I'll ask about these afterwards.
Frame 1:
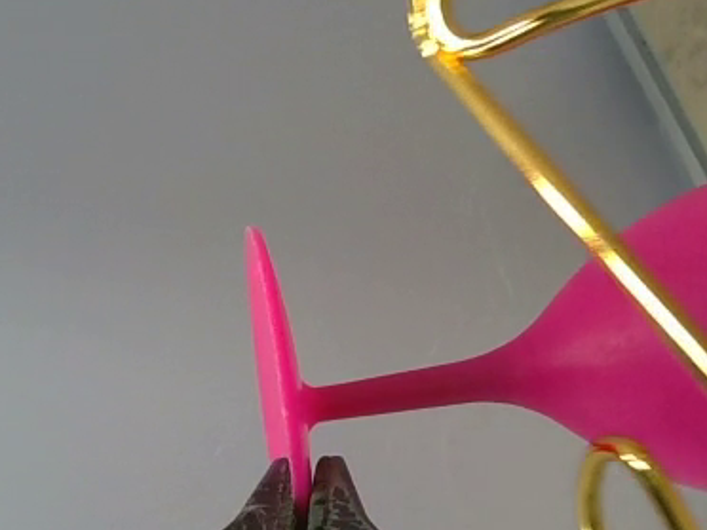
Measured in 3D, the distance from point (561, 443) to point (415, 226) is 6 inches.
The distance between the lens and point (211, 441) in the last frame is 14 inches.
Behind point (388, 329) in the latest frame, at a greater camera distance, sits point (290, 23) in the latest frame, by 3 inches.
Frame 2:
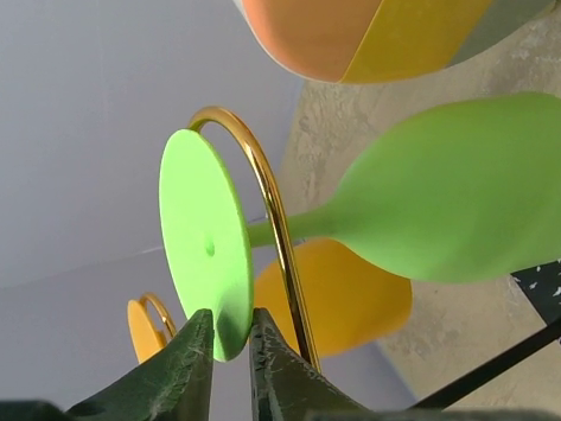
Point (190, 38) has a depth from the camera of 19 inches.
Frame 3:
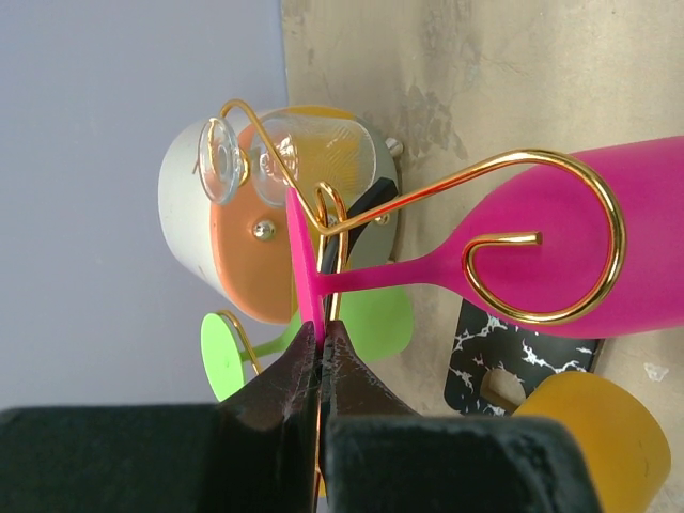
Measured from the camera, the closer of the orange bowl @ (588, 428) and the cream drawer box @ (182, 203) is the orange bowl.
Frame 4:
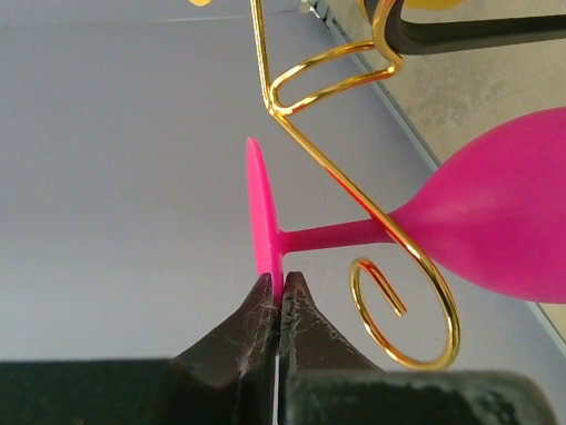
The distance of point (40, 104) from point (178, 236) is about 8 inches.
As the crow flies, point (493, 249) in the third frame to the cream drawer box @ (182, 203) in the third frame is 14 inches.
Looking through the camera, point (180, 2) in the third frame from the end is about 18 inches away.
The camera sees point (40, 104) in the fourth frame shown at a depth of 19 inches.
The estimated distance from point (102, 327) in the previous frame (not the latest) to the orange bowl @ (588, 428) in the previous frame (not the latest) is 23 inches.
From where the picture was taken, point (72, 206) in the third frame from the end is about 22 inches away.
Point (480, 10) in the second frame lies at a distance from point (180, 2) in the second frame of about 12 inches.
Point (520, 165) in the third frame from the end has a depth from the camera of 7 inches.
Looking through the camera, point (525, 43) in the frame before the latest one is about 15 inches away.
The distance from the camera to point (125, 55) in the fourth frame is 21 inches.
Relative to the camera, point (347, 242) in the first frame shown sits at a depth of 16 inches.
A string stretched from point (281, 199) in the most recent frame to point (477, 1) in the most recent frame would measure 11 inches.
